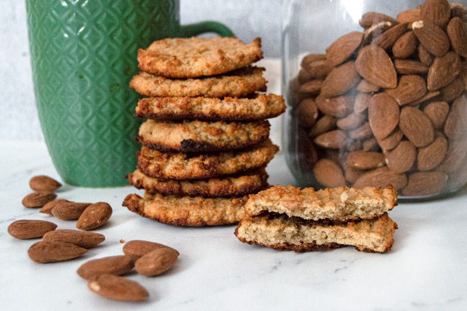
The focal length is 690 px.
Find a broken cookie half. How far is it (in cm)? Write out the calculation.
Position in the image: (320, 218)
Endpoints: (238, 224), (390, 218)
Size in the image = √((390 - 238)² + (224 - 218)²) = 152 px
Physical size ≈ 5.8 cm
Distance = focal length · physical size / size in the image = 690 · 5.8 / 152 = 26.3 cm
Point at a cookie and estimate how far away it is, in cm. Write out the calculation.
Position in the image: (316, 234)
Endpoints: (234, 231), (392, 236)
Size in the image = √((392 - 234)² + (236 - 231)²) = 158 px
Physical size ≈ 6.0 cm
Distance = focal length · physical size / size in the image = 690 · 6.0 / 158 = 26.2 cm
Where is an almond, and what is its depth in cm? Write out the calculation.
Position in the image: (75, 237)
Endpoints: (44, 234), (104, 240)
Size in the image = √((104 - 44)² + (240 - 234)²) = 60 px
Physical size ≈ 2.3 cm
Distance = focal length · physical size / size in the image = 690 · 2.3 / 60 = 26.4 cm
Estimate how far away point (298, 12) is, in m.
0.32
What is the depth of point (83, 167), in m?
0.35
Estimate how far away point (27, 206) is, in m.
0.32
